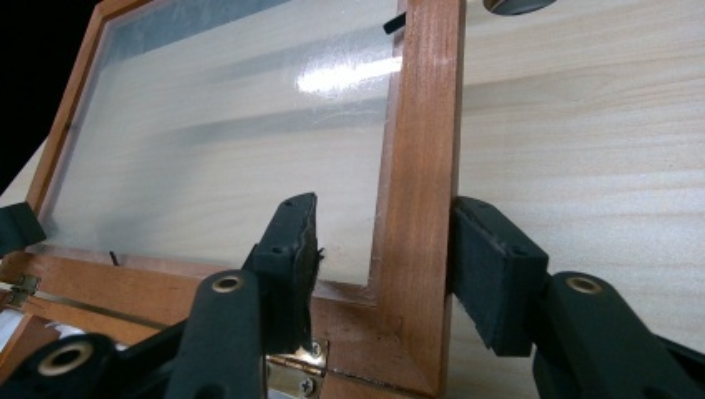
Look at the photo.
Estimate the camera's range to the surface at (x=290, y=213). 0.09 m
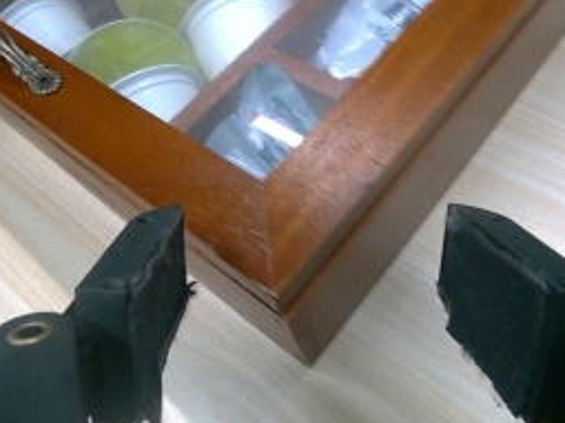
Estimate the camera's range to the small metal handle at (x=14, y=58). 0.16 m
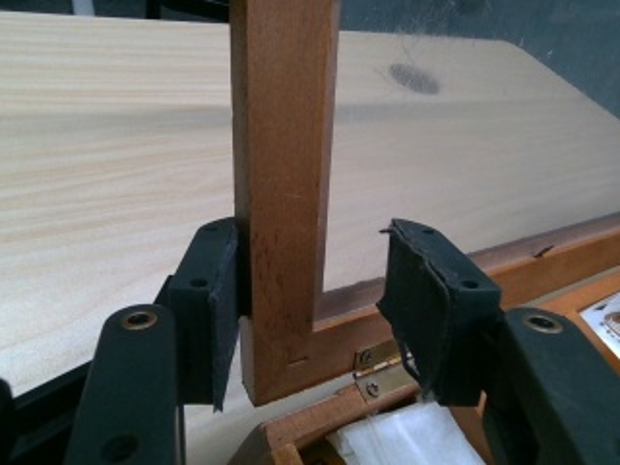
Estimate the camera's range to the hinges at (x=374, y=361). 0.11 m
